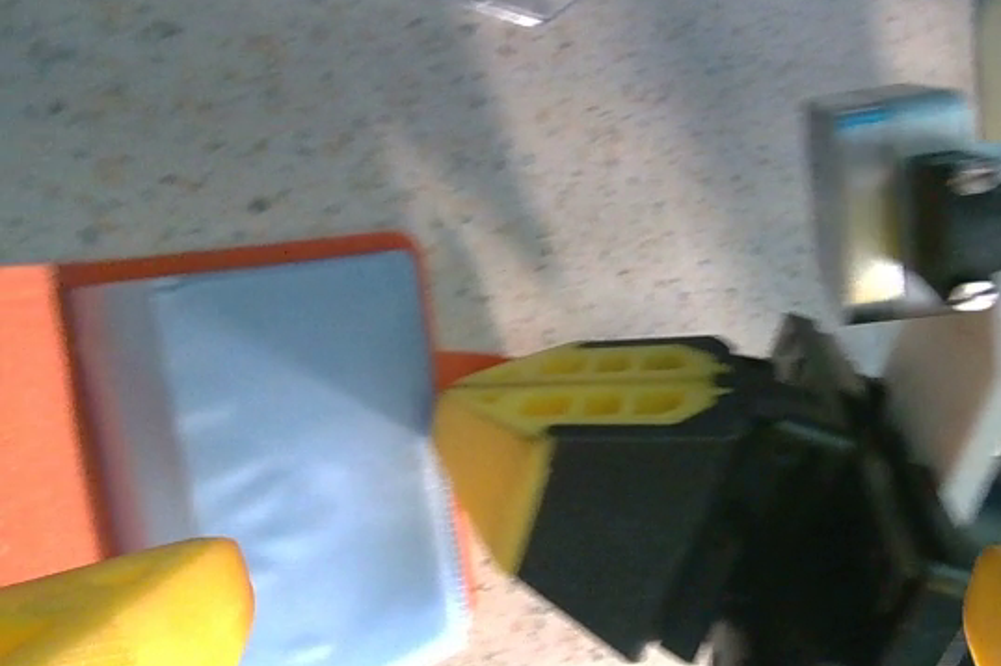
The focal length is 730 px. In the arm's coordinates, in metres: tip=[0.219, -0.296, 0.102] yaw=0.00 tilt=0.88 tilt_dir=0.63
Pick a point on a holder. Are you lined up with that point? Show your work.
Holder: at (278, 467)
Where the gripper would land, going straight down: (333, 477)
Offset right in the picture ≈ -0.012 m
Offset up in the picture ≈ 0.004 m
Picture right, in the arm's axes = (cos(yaw), sin(yaw)) = (cos(0.00), sin(0.00)) = (1.000, 0.000)
Picture up, in the arm's axes = (-sin(yaw), cos(yaw)) = (0.000, 1.000)
Move = offset right × picture right + offset up × picture up = -0.012 × (1.000, 0.000) + 0.004 × (0.000, 1.000) = (-0.012, 0.004) m
Goal = tip + move = (0.219, -0.296) + (-0.012, 0.004) = (0.207, -0.292) m
Length of the move = √((-0.012)² + 0.004²) = 0.013 m
Lined up (within 0.02 m)? 0.013 < 0.02, so yes
